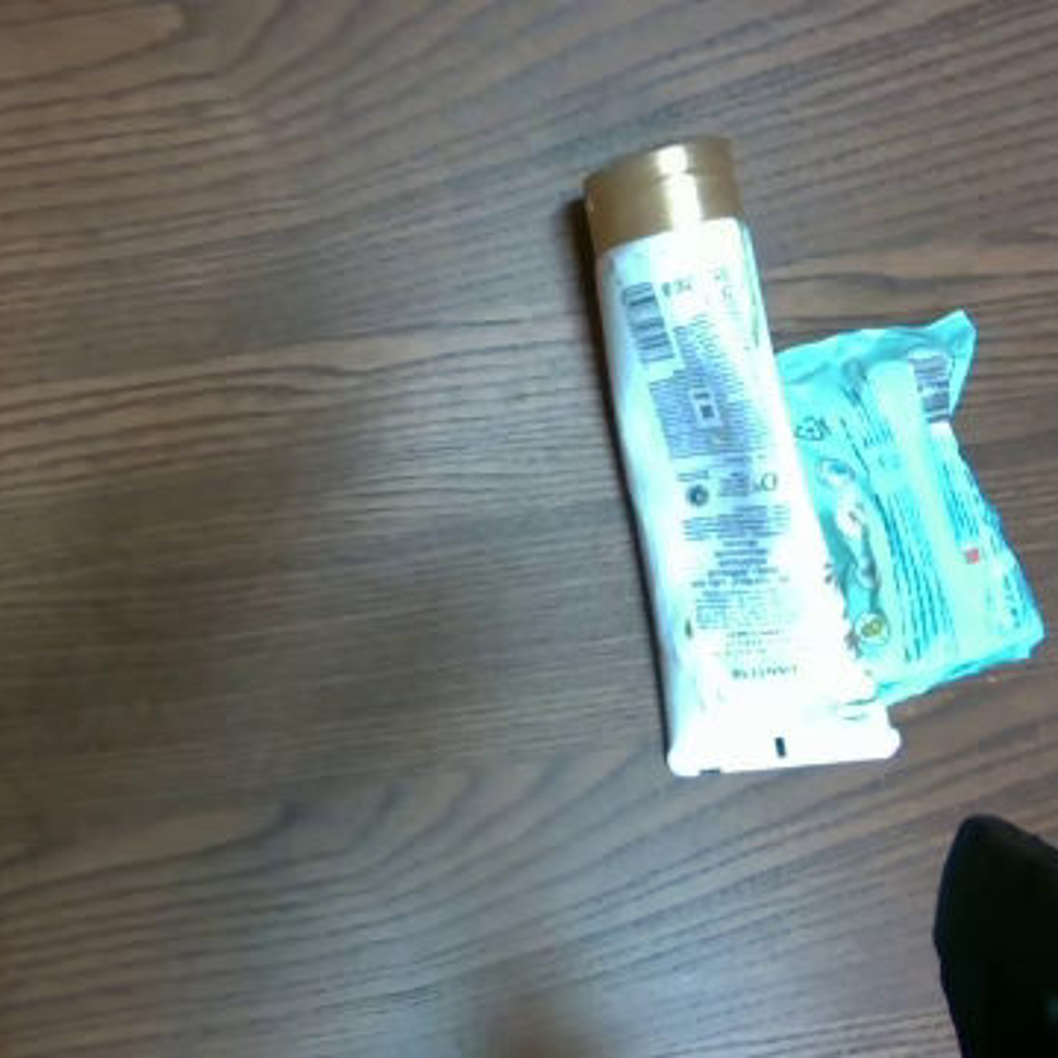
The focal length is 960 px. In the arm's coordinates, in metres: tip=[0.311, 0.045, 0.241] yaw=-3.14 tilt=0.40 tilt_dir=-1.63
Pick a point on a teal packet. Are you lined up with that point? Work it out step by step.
Teal packet: pixel (927, 571)
Where the gripper would land: (396, 586)
Offset right in the picture ≈ 0.177 m
Offset up in the picture ≈ 0.011 m
Picture right, in the arm's axes = (cos(yaw), sin(yaw)) = (cos(-3.14), sin(-3.14)) = (-1.000, -0.002)
Picture up, in the arm's axes = (-sin(yaw), cos(yaw)) = (0.002, -1.000)
Move = offset right × picture right + offset up × picture up = 0.177 × (-1.000, -0.002) + 0.011 × (0.002, -1.000) = (-0.177, -0.011) m
Goal = tip + move = (0.311, 0.045) + (-0.177, -0.011) = (0.134, 0.034) m
Distance to move = √((-0.177)² + (-0.011)²) = 0.177 m
Lined up (within 0.02 m)? 0.177 ≥ 0.02, so no
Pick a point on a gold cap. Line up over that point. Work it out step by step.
Gold cap: pixel (665, 189)
Where the gripper would land: (396, 586)
Offset right in the picture ≈ 0.081 m
Offset up in the picture ≈ 0.129 m
Picture right, in the arm's axes = (cos(yaw), sin(yaw)) = (cos(-3.14), sin(-3.14)) = (-1.000, -0.002)
Picture up, in the arm's axes = (-sin(yaw), cos(yaw)) = (0.002, -1.000)
Move = offset right × picture right + offset up × picture up = 0.081 × (-1.000, -0.002) + 0.129 × (0.002, -1.000) = (-0.081, -0.129) m
Goal = tip + move = (0.311, 0.045) + (-0.081, -0.129) = (0.230, -0.084) m
Distance to move = √((-0.081)² + (-0.129)²) = 0.152 m
Already lined up (within 0.02 m)? 0.152 ≥ 0.02, so no
